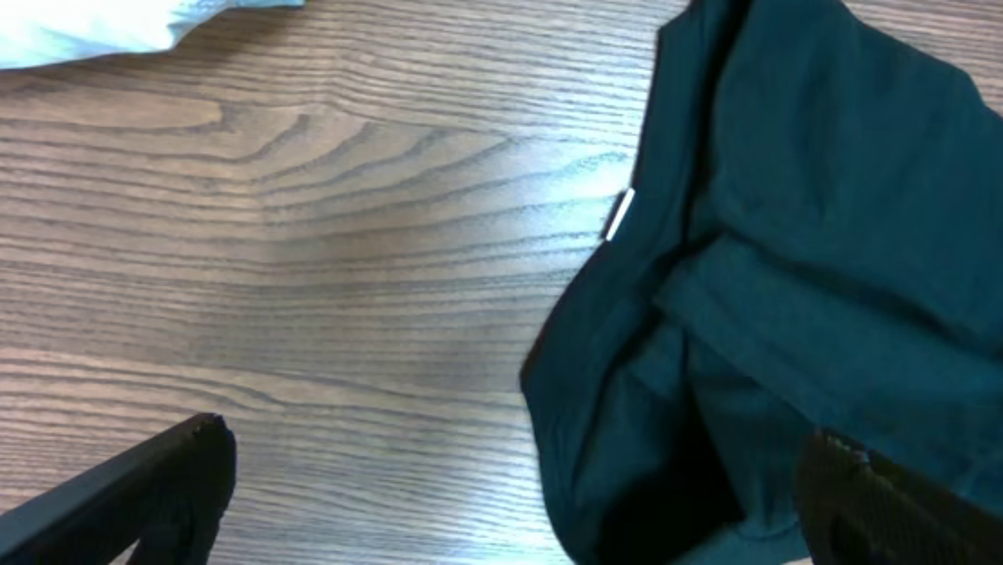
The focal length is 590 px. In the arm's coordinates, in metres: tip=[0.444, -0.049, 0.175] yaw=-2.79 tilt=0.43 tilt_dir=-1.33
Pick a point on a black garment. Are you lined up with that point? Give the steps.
Black garment: at (835, 283)
Going straight down, the gripper lands at: (496, 303)
Gap right in the image ≈ 0.159 m
Gap up in the image ≈ 0.011 m
Image right, in the arm's axes = (cos(yaw), sin(yaw)) = (cos(-2.79), sin(-2.79)) = (-0.939, -0.344)
Image up, in the arm's axes = (-sin(yaw), cos(yaw)) = (0.344, -0.939)
Move = gap right × image right + gap up × image up = 0.159 × (-0.939, -0.344) + 0.011 × (0.344, -0.939) = (-0.146, -0.065) m
New position = tip + move = (0.444, -0.049) + (-0.146, -0.065) = (0.298, -0.114) m
Length of the move = √((-0.146)² + (-0.065)²) = 0.160 m
Lined up (within 0.02 m)? 0.160 ≥ 0.02, so no
